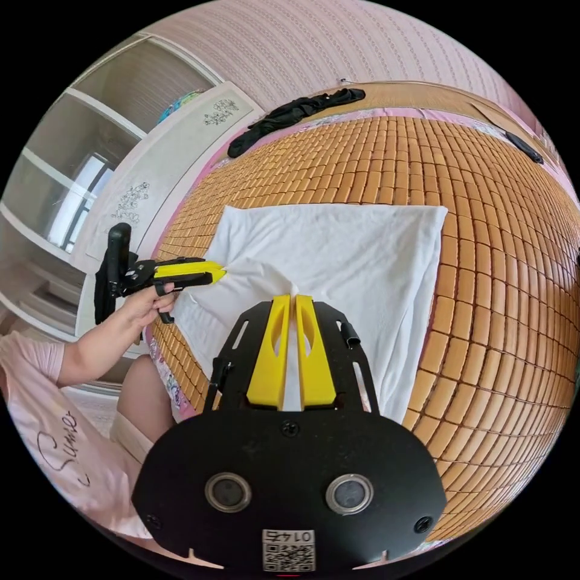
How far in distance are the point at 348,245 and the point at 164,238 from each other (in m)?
0.952

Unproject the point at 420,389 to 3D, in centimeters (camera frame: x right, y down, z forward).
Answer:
(11.8, 8.5, 11.3)

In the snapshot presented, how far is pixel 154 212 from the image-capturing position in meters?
0.750

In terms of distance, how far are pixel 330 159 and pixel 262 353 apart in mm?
380

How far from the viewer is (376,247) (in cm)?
18.1

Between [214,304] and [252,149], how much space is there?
28.35 inches

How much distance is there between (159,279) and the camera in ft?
0.660

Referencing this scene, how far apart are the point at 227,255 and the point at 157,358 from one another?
0.364m

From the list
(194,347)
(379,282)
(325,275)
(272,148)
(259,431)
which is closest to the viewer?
(259,431)

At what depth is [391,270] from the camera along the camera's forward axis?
16.4 cm

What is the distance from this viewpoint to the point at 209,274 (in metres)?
0.257

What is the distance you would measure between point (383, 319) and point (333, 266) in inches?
3.41

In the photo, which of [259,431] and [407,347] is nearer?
[259,431]

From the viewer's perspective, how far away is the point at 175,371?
0.995ft

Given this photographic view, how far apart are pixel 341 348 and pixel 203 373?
0.896 ft

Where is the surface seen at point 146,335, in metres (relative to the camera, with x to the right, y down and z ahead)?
(-0.541, 0.146, 0.487)

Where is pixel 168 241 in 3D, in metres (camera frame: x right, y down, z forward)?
(-0.592, -0.262, 0.666)

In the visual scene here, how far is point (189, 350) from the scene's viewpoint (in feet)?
0.966

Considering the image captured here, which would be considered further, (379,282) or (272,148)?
(272,148)

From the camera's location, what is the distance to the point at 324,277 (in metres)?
0.202

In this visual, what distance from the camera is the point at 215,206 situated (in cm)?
46.7

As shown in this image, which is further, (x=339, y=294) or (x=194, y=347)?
(x=194, y=347)

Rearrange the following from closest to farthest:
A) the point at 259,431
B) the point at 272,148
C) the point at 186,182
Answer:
the point at 259,431, the point at 272,148, the point at 186,182
